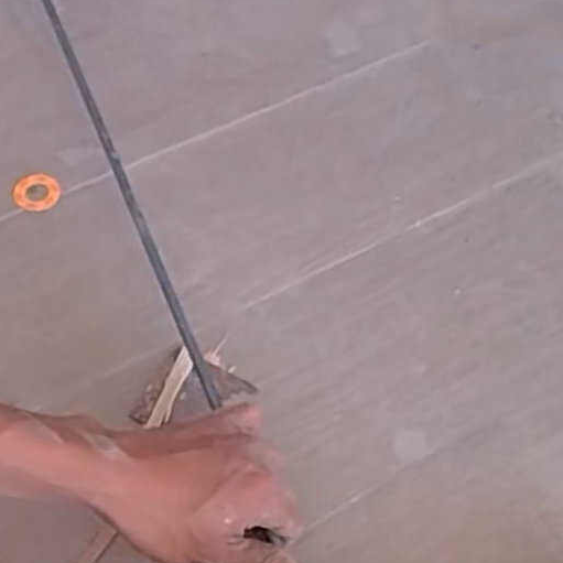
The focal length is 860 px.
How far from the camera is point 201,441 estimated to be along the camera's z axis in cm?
42.6

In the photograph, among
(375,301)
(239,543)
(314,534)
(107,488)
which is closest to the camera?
(107,488)

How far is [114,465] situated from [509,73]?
0.495 meters

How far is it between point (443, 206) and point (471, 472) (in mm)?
206

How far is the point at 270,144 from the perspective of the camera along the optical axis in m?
0.657

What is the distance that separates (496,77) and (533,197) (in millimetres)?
123

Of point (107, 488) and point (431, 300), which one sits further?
point (431, 300)

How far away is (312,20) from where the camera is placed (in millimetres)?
735

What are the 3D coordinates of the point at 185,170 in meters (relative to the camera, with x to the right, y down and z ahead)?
(-0.070, -0.080, 0.637)

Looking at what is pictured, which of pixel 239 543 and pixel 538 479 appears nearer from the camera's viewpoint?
pixel 239 543

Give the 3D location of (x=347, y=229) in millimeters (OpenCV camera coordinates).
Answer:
(47, -36, 614)

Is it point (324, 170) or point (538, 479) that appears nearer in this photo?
point (538, 479)

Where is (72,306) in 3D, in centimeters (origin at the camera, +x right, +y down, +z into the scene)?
(-13.6, 1.7, 56.3)

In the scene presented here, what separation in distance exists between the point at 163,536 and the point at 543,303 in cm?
32.0

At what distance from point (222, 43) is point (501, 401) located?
0.369 m

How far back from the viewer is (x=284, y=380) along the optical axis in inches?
21.15

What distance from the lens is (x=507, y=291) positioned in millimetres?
593

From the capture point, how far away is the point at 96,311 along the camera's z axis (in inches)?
22.11

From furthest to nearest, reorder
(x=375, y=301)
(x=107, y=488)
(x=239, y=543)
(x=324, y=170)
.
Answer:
(x=324, y=170), (x=375, y=301), (x=239, y=543), (x=107, y=488)

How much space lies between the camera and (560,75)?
721mm

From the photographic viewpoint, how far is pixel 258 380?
1.762 feet

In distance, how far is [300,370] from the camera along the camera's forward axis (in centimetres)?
54.3

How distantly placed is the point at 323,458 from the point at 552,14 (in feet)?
1.551
